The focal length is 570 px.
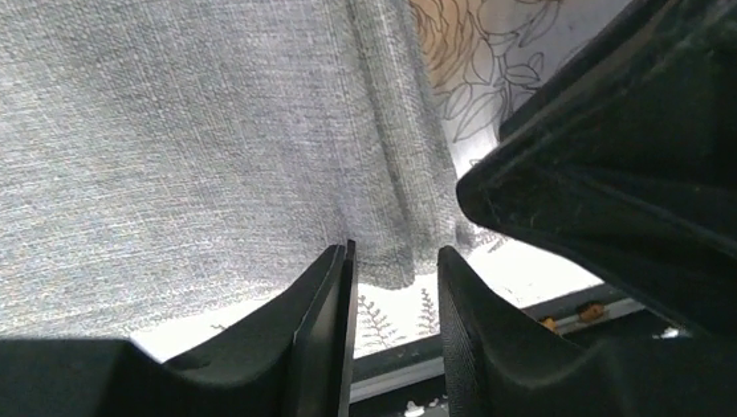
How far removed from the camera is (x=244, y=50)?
135mm

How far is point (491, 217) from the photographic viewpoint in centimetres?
13.2

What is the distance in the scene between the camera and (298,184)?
0.158 meters

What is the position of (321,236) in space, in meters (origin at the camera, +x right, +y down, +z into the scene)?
(-0.013, 0.008, 0.168)

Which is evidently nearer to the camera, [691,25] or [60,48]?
[691,25]

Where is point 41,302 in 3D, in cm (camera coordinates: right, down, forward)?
(-9.8, 2.8, 17.8)

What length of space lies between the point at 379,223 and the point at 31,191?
9.3 centimetres

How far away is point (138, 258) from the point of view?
0.561 ft

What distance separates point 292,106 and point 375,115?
0.070 feet

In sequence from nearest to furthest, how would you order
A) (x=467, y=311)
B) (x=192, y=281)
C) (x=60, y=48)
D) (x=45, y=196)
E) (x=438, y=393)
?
(x=467, y=311), (x=60, y=48), (x=45, y=196), (x=192, y=281), (x=438, y=393)

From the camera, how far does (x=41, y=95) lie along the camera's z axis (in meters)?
0.140

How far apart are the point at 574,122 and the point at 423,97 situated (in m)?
0.051

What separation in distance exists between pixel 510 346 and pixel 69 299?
0.485 ft

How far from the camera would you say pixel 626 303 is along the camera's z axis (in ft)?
0.658

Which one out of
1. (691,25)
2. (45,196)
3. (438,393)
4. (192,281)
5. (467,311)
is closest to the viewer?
(691,25)

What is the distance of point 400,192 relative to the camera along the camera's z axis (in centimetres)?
16.0

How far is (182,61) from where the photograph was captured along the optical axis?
0.137 meters

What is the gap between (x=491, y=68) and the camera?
14.3cm

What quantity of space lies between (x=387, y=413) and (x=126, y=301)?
0.105m

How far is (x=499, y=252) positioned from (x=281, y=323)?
0.102m

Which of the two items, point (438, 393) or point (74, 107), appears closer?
point (74, 107)

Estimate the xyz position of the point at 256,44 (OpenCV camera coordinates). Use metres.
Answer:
(-0.026, -0.039, 0.134)

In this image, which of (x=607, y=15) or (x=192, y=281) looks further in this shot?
(x=192, y=281)
